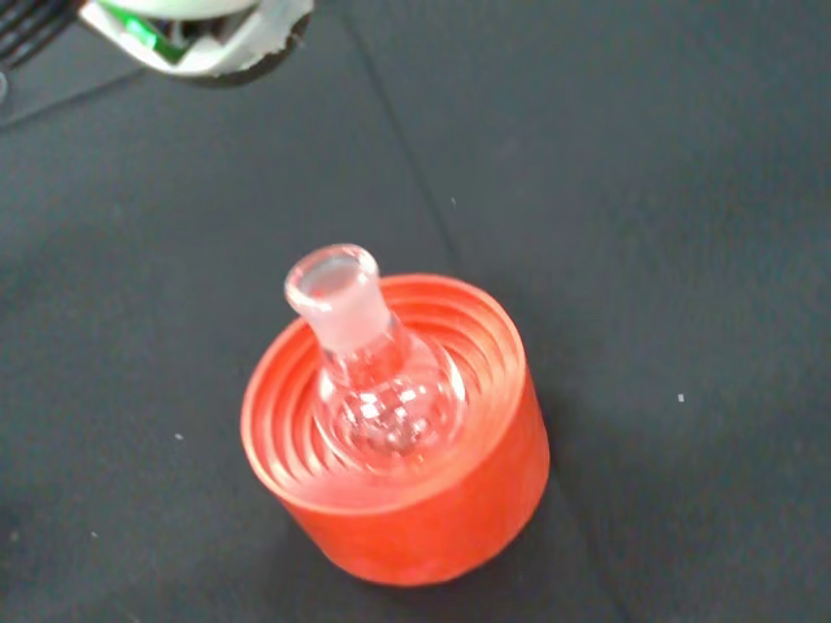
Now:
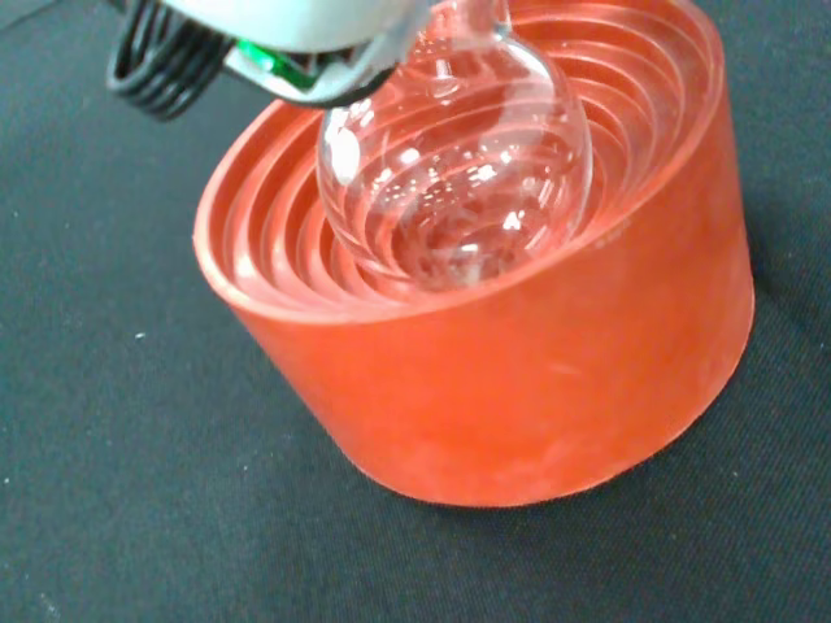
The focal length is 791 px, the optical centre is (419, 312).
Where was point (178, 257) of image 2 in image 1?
[203, 377]
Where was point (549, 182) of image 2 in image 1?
[437, 418]
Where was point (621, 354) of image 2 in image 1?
[463, 524]
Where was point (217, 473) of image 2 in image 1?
[238, 544]
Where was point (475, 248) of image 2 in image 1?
[396, 447]
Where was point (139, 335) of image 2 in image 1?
[180, 437]
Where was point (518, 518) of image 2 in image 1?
[410, 591]
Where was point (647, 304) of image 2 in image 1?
[475, 503]
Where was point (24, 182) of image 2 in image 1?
[75, 284]
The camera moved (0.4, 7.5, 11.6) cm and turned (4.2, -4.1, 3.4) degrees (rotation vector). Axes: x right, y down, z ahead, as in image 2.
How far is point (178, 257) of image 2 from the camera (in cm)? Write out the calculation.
Same point in image 1: (203, 377)
Lens distortion: small
With the camera's turn undone = (203, 377) rotated by (-4.2, 4.1, -3.4) degrees = (267, 445)
Parallax in y = 445 - 257 = 188 px
Pixels from centre = 445 - 312 = 133 px
Depth = (focal length * move down - pixels from centre * move ahead) / parallax = (791 * 7.5 - 133 * 11.6) / 188 = (5932.5 - 1542.8) / 188 = 4389.7 / 188 = 23.3 cm
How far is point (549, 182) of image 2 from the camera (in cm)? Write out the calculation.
Same point in image 1: (437, 418)
Lens distortion: small
With the camera's turn undone = (437, 418) rotated by (-4.2, 4.1, -3.4) degrees = (503, 475)
Parallax in y = 475 - 182 = 293 px
Pixels from centre = 475 - 312 = 163 px
Depth = (focal length * move down - pixels from centre * move ahead) / parallax = (791 * 7.5 - 163 * 11.6) / 293 = (5932.5 - 1890.8) / 293 = 4041.7 / 293 = 13.8 cm
